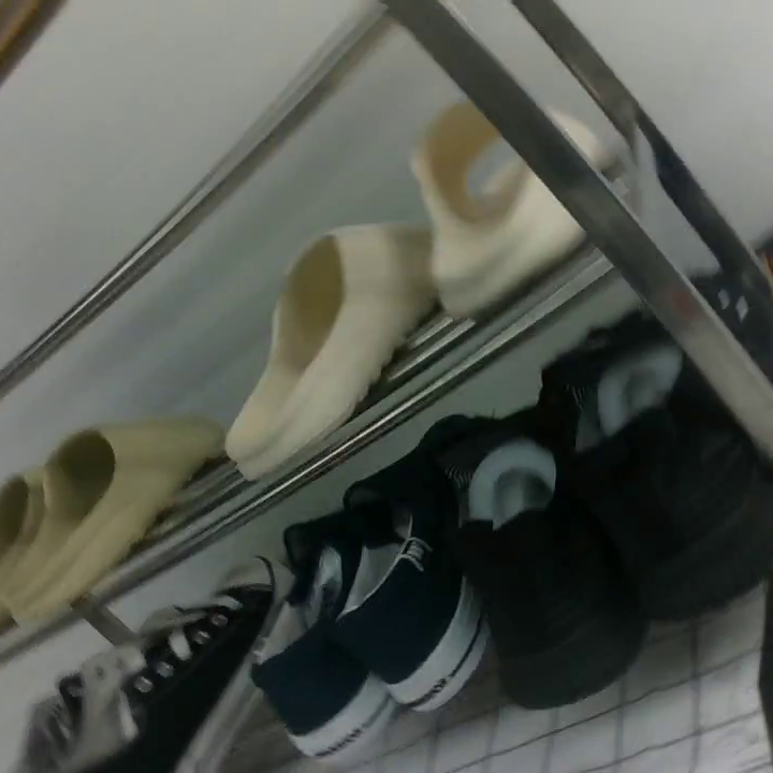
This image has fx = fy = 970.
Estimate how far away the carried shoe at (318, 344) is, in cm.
59.7
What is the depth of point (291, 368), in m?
0.59
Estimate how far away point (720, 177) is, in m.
0.74
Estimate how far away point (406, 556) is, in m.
0.55
